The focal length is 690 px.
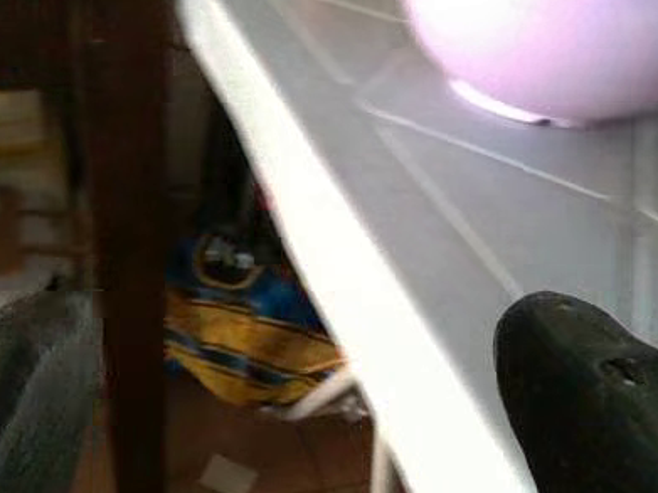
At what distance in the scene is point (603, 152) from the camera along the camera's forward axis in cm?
26.5

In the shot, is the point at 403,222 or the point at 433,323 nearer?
the point at 433,323

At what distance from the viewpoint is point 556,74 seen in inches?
9.48

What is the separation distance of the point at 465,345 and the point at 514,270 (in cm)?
3.8

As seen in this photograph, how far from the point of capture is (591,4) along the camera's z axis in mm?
217

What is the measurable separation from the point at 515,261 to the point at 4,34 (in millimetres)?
363

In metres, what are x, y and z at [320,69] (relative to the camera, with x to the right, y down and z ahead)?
(-0.004, -0.074, 0.296)

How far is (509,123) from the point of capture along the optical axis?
0.900 ft

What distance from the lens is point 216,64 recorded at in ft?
1.172

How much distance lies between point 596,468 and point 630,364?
0.012 meters

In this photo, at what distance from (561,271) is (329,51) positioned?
0.162m

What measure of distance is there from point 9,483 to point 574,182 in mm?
220

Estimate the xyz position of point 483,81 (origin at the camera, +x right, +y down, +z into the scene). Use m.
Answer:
(0.055, -0.059, 0.259)

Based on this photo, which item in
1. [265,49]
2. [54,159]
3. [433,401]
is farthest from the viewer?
[54,159]

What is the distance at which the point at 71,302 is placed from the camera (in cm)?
8.8

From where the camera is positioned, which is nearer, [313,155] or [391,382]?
[391,382]

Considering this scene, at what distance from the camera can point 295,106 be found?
266mm

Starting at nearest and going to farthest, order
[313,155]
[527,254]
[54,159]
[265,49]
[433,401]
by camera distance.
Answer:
1. [433,401]
2. [527,254]
3. [313,155]
4. [265,49]
5. [54,159]

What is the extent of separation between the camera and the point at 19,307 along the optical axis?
8.3cm

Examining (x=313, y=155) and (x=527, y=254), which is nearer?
(x=527, y=254)

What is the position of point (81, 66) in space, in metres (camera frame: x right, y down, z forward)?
(-0.165, -0.120, 0.449)

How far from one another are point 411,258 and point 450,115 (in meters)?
0.098

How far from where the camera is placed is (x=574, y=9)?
0.723 ft
